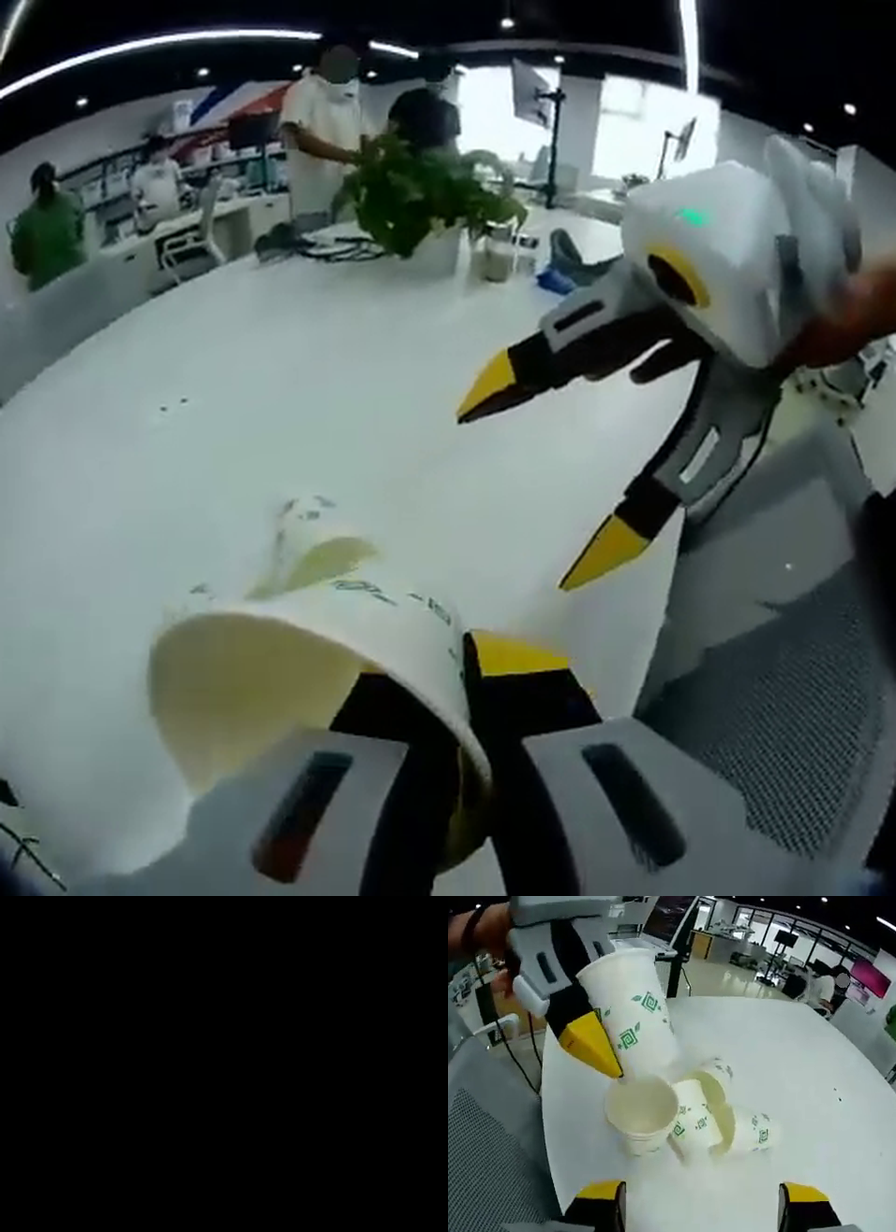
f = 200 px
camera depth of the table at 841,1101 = 13.8 inches
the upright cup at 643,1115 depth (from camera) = 7.1 inches
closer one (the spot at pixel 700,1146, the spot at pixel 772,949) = the spot at pixel 700,1146
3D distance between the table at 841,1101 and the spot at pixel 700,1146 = 16.4 inches
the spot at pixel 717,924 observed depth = 156.8 inches
